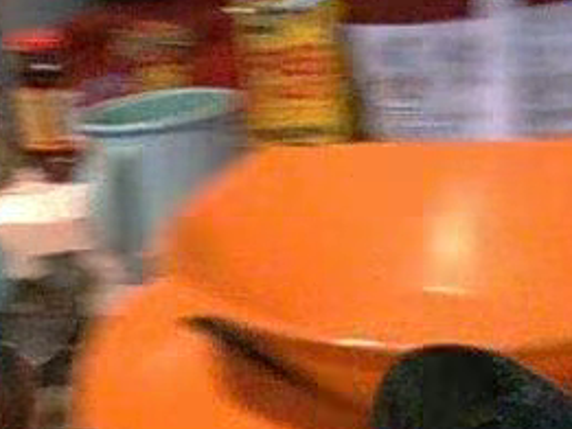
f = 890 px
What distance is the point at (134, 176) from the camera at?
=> 16.7 inches
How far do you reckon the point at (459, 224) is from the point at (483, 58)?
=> 5.8 inches
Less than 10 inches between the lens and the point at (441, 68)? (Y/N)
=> N
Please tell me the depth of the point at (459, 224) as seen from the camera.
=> 14.4 inches
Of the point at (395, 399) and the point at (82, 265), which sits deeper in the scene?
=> the point at (82, 265)
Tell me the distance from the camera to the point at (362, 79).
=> 20.2 inches
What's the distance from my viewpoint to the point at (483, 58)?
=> 19.0 inches
